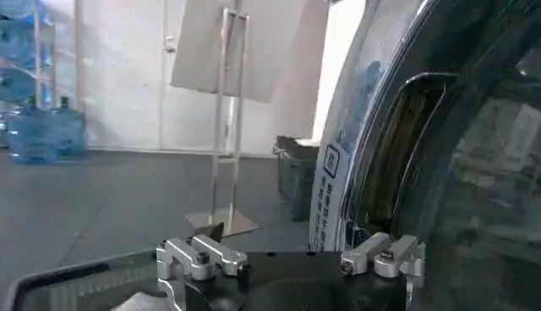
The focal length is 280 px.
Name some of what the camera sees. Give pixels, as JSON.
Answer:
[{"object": "chrome ring", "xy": [363, 162]}]

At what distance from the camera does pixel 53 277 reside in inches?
21.22

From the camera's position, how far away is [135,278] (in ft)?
2.04
